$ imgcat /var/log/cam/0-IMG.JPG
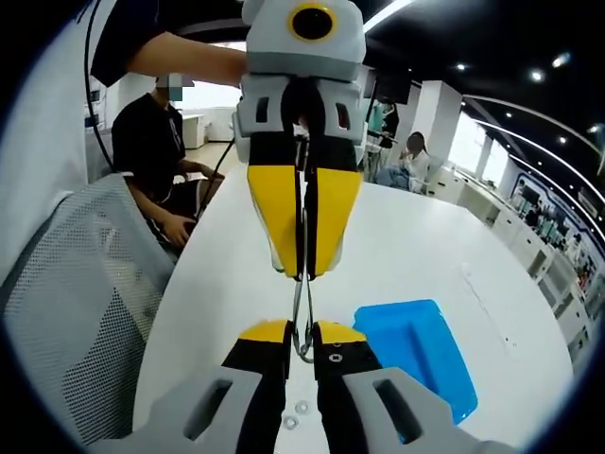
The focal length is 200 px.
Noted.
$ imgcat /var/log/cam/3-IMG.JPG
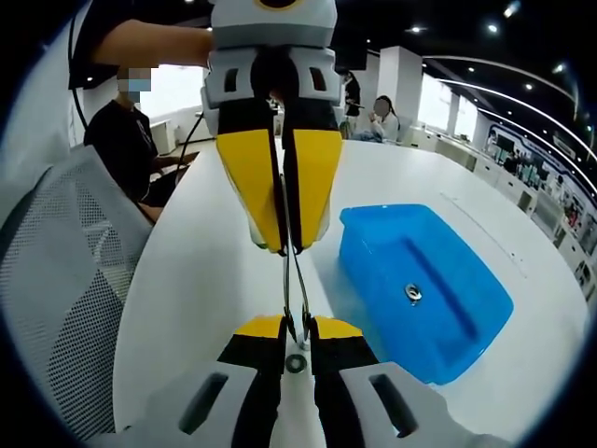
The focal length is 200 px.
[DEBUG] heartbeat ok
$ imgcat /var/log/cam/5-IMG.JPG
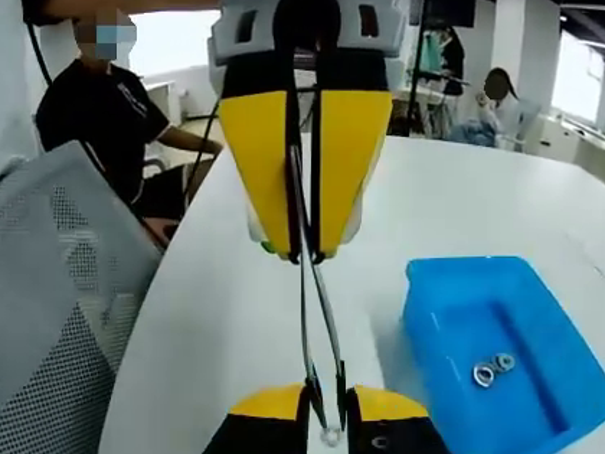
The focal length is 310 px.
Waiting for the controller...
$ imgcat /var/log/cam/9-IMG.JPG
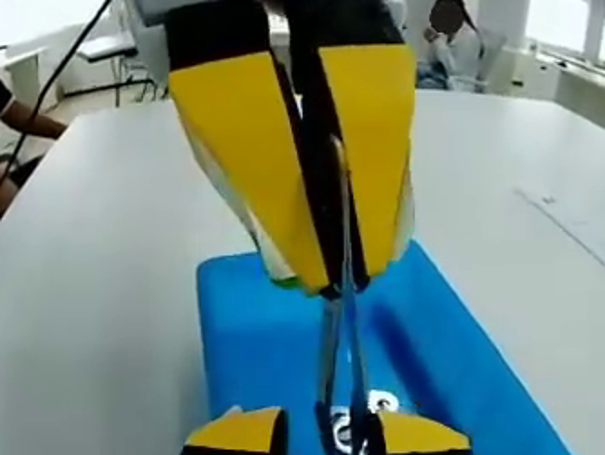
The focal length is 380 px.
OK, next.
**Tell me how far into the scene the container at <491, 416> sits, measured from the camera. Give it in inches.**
5.6 in.

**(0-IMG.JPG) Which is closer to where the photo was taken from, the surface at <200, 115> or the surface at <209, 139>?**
The surface at <200, 115>.

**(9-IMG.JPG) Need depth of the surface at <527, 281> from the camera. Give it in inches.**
10.3 in.

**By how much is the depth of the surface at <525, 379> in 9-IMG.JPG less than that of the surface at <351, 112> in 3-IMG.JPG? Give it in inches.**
72.7 in.

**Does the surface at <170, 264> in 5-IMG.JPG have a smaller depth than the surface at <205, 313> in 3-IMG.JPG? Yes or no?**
No.

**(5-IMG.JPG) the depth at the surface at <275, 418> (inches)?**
3.1 in.

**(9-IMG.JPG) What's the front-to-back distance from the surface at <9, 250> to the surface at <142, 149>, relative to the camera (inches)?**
7.1 in.

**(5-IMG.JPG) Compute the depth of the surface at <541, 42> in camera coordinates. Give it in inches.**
100.3 in.

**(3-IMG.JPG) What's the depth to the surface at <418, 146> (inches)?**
108.5 in.

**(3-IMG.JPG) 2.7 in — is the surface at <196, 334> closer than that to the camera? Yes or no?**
No.

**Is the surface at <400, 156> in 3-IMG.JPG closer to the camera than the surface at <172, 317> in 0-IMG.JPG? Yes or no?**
No.

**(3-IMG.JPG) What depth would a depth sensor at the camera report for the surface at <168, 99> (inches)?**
108.6 in.

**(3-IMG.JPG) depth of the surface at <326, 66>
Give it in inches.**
3.5 in.

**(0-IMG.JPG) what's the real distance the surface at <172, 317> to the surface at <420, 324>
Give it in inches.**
12.5 in.

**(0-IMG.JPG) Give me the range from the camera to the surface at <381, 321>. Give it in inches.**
8.2 in.

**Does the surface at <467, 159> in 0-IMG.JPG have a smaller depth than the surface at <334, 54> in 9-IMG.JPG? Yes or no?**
No.

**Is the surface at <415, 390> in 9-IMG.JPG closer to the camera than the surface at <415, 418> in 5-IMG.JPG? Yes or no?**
No.

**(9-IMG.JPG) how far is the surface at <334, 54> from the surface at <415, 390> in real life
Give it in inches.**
6.9 in.

